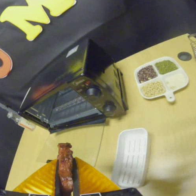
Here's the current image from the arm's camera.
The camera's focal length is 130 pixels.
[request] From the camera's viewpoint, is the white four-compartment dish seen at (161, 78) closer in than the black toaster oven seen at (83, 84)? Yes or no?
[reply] No.
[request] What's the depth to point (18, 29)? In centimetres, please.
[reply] 47.0
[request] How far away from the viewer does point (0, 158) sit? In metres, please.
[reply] 0.710
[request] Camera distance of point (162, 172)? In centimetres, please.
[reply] 20.1
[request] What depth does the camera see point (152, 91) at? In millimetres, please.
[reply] 357
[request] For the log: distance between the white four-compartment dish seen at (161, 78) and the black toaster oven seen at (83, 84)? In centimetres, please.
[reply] 25.2
